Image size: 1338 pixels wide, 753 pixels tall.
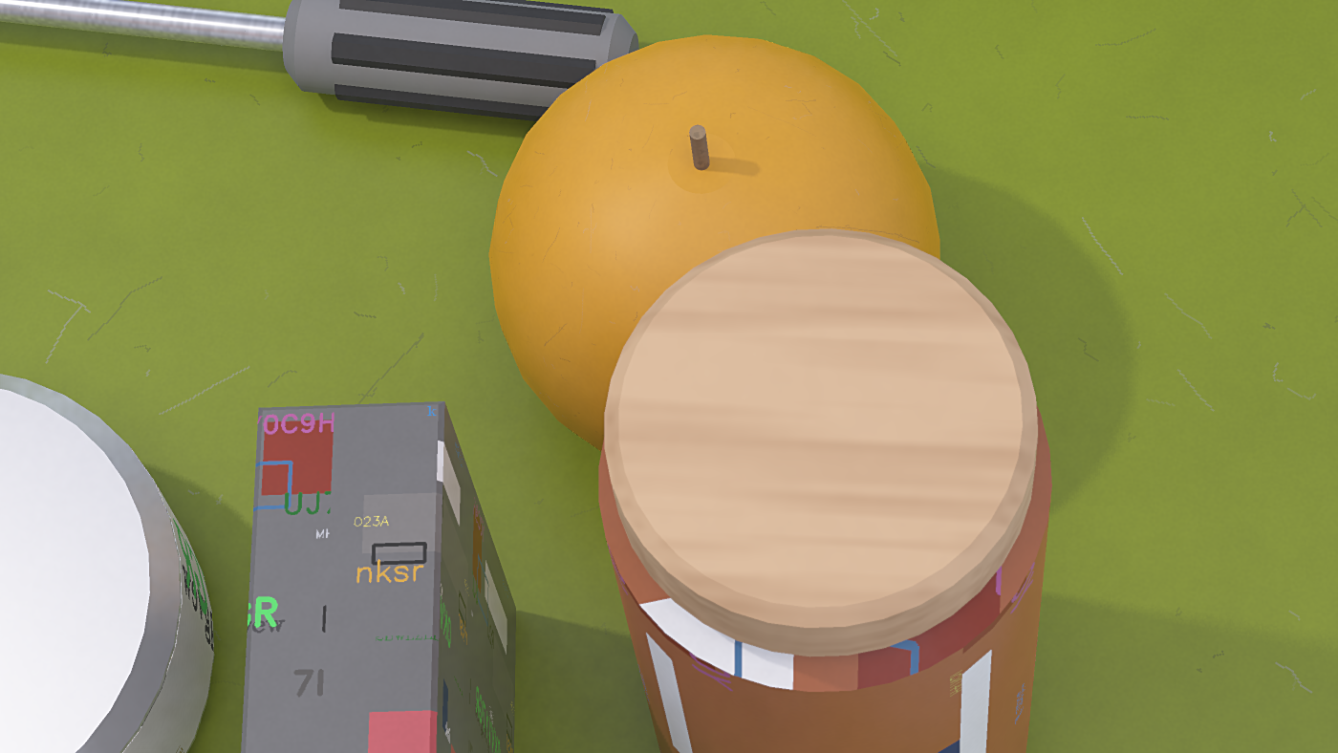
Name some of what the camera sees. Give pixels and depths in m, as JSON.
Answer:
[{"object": "screwdriver", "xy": [387, 45], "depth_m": 0.564}]

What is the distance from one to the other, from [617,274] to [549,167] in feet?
0.077

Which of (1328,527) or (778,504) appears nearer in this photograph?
(778,504)

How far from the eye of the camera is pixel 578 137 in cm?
50.5

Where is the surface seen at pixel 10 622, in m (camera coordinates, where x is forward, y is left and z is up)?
(0.508, 0.105, -0.039)

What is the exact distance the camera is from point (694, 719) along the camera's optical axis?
447 millimetres

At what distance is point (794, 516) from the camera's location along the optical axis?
402 mm

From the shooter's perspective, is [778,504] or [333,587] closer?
[778,504]

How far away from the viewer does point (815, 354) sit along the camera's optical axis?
1.346ft

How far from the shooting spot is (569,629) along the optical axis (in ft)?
1.766

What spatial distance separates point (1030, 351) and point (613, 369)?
3.51 inches

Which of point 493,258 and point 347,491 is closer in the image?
point 347,491

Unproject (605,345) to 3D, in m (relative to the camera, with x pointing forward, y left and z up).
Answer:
(0.498, 0.010, 0.005)

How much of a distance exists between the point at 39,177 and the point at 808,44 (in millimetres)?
141

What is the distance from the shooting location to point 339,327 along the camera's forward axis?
0.564 meters

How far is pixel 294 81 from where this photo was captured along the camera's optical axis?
0.574 meters

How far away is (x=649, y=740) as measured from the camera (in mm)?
529

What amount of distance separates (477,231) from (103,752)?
0.122m
